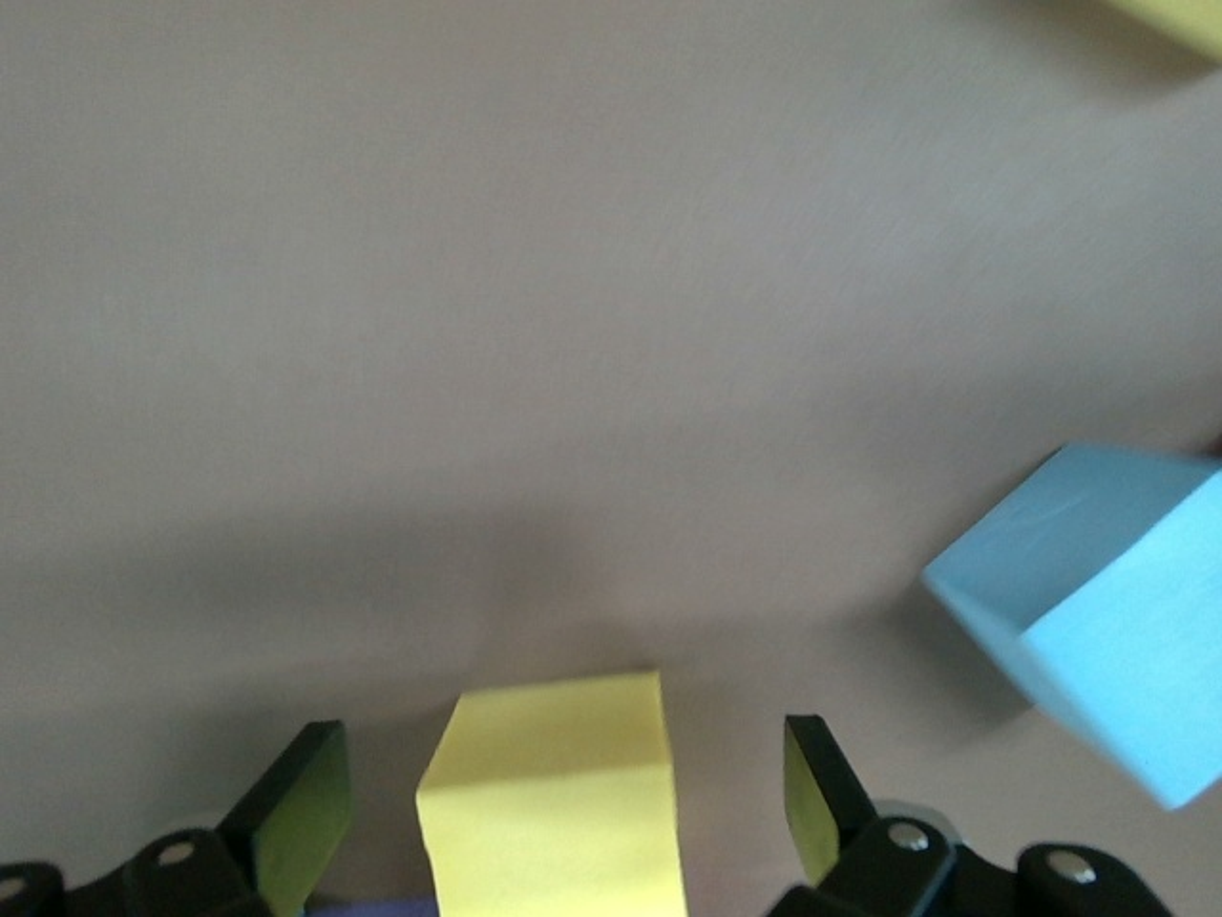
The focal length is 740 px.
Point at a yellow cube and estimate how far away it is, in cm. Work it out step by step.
Position in the image: (554, 791)
Opposite edges: (418, 817), (675, 793)
Apparent size = sqrt((675 - 418)^2 + (817 - 793)^2) = 258 px
Real size ≈ 6.1 cm
Depth = focal length * real size / apparent size = 740 * 6.1 / 258 = 17.5 cm
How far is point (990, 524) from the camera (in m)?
0.221
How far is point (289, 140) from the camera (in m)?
0.218
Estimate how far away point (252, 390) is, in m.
0.226
